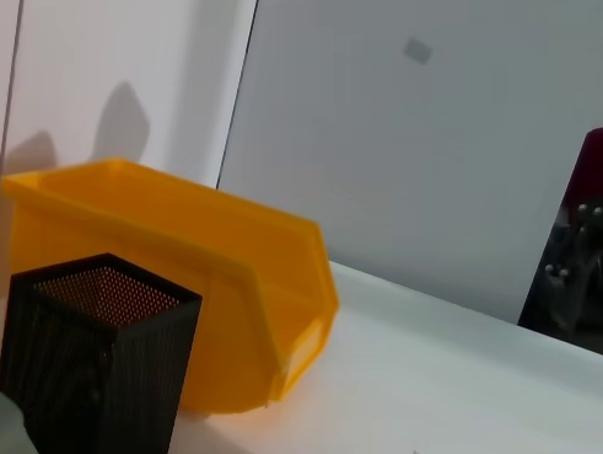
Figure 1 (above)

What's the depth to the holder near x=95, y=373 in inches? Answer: 14.4
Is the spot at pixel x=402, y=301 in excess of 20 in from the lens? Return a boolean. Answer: True
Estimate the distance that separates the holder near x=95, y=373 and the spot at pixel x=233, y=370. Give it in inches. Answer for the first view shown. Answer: 5.1
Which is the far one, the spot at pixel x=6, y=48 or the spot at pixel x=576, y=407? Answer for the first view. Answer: spot at pixel x=576, y=407
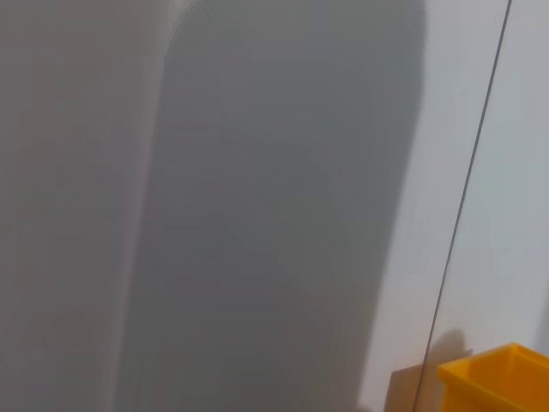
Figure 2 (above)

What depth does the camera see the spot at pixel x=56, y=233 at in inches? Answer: 10.2
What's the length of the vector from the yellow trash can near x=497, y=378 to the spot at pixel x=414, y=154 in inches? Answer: 9.4
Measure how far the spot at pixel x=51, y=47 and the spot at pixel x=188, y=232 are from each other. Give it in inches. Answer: 4.7
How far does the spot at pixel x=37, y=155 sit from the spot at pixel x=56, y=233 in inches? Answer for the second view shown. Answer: 1.5
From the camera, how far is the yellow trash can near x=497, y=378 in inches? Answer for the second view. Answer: 19.5
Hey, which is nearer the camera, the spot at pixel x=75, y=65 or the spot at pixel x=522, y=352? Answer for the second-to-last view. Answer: spot at pixel x=75, y=65
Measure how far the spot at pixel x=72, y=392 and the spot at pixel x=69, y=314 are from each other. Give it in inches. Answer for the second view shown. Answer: 1.8
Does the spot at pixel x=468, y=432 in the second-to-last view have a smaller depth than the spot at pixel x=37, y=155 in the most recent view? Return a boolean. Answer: False
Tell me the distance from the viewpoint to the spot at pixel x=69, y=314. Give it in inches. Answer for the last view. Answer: 10.7
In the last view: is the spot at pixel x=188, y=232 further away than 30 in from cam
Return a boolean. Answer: False
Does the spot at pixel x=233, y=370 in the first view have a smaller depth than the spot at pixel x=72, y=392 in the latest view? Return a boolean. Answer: False
